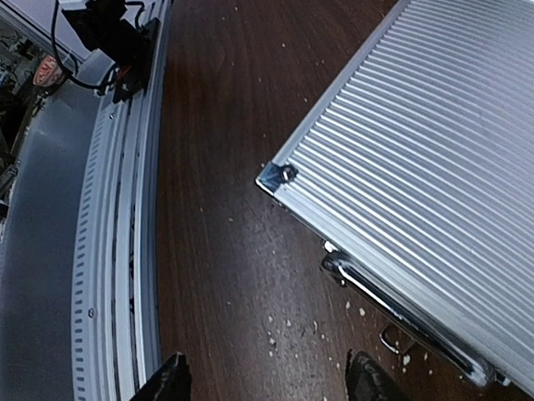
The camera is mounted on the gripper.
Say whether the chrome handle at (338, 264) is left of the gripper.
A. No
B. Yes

A

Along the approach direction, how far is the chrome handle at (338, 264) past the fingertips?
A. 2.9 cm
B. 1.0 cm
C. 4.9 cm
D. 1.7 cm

C

